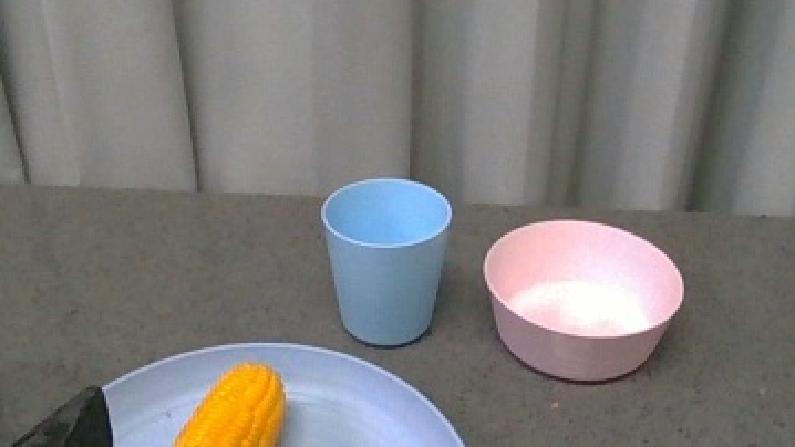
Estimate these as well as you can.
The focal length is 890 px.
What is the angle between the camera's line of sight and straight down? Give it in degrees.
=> About 59°
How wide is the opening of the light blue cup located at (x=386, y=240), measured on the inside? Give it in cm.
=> About 7 cm
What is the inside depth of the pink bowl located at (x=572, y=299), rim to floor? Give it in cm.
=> About 4 cm
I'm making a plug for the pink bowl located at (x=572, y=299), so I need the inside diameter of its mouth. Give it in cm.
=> About 11 cm
